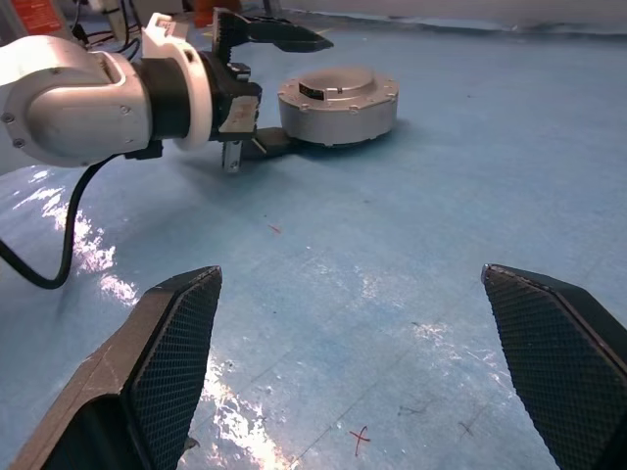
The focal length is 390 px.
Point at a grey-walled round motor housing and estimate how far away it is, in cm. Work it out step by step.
Pixel: (340, 105)
Edges: (279, 106), (397, 106)
Span in the image = 397 - 279 = 118 px
Actual span ≈ 9.7 cm
Distance = focal length × actual span / span in the image = 390 × 9.7 / 118 = 32.1 cm
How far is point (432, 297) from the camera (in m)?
0.202
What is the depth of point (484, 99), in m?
0.391
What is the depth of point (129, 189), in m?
0.338
